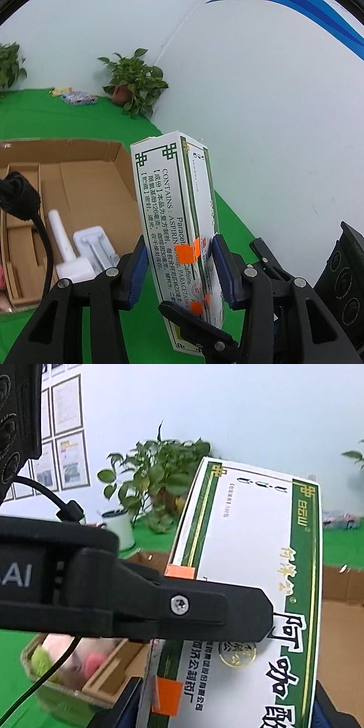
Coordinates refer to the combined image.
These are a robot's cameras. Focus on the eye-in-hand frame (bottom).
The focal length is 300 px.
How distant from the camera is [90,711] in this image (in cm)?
23.4

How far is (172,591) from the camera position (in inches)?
3.18

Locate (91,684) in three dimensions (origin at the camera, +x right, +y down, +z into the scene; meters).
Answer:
(-0.089, 0.124, 0.249)

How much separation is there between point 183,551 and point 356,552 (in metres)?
0.674

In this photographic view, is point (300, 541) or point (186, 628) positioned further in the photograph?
point (300, 541)

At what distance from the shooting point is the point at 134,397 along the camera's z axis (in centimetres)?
118.6

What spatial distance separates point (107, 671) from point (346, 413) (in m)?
1.068

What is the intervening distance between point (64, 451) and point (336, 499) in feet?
4.244

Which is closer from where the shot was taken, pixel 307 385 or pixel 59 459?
pixel 307 385

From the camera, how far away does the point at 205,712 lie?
87mm

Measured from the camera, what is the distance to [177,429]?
1161mm

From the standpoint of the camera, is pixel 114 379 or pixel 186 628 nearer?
pixel 186 628

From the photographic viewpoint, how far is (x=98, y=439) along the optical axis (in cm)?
132.6

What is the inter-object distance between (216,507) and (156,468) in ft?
2.945

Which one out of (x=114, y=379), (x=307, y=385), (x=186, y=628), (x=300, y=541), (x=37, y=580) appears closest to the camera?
(x=37, y=580)

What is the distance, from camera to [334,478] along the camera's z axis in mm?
971

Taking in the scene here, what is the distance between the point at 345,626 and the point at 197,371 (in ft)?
3.529

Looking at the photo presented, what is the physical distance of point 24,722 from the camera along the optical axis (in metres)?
0.275

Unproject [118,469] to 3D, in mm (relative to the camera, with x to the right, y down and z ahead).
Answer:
(-266, -320, 1190)

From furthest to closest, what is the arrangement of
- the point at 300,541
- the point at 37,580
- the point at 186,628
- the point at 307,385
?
the point at 307,385 > the point at 300,541 > the point at 186,628 > the point at 37,580

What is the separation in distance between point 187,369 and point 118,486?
21.55 inches

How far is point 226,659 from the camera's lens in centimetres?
9.7

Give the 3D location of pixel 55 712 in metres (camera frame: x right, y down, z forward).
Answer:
(-0.149, 0.174, 0.273)
